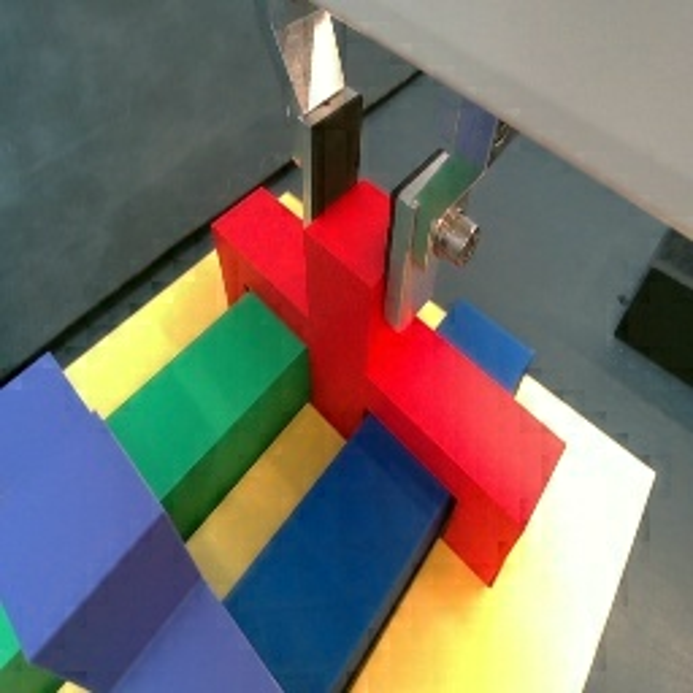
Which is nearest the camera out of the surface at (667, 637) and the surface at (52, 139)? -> the surface at (667, 637)
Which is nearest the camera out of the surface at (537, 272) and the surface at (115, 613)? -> the surface at (115, 613)
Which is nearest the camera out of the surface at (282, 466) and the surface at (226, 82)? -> the surface at (282, 466)
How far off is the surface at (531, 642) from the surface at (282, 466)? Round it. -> roughly 10 centimeters
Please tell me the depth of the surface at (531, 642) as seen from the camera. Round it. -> roughly 15 centimeters
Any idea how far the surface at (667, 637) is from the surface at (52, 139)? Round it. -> roughly 41 centimeters
